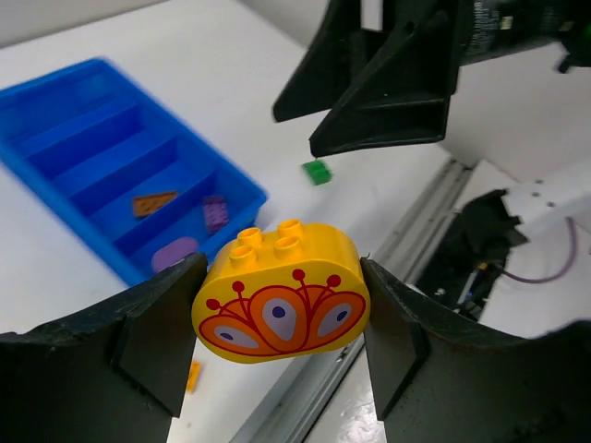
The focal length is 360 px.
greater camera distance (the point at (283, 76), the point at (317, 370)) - the point at (283, 76)
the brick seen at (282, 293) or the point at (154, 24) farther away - the point at (154, 24)
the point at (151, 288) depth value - 10 centimetres
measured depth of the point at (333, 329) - 13 centimetres
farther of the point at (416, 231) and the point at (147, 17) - the point at (147, 17)
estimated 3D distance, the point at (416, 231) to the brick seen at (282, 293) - 56 centimetres
